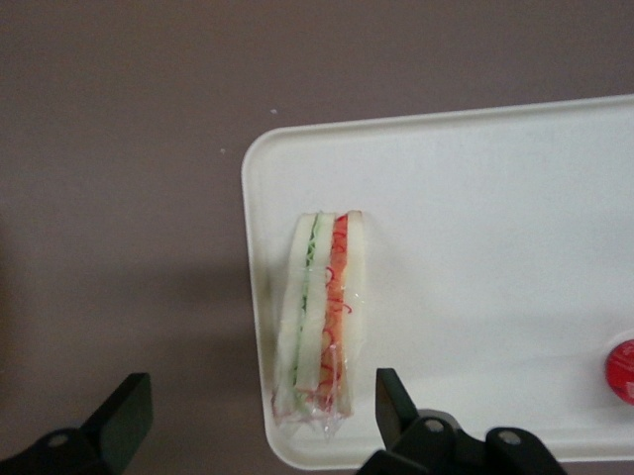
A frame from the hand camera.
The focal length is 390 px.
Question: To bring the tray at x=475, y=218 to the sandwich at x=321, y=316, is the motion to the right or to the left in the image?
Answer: left

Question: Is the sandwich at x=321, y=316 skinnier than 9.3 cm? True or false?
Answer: True

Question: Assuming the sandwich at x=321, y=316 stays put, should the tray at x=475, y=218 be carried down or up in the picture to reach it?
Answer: down

